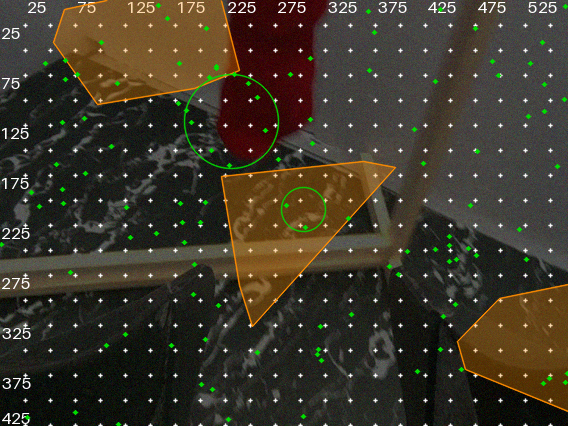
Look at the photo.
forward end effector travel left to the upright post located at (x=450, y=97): 6.0 inches
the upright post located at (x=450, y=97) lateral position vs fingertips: 3.5 inches to the right
